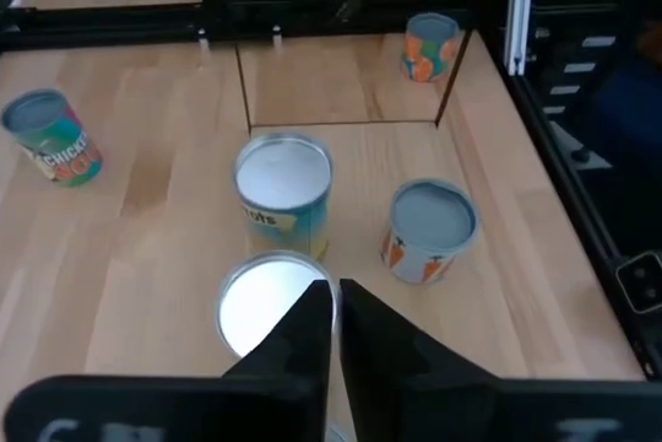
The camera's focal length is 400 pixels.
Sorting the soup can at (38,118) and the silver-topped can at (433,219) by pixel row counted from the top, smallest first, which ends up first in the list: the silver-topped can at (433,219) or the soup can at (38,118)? the soup can
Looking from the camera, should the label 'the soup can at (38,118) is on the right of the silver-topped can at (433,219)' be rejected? yes
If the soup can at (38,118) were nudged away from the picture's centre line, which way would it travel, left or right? left
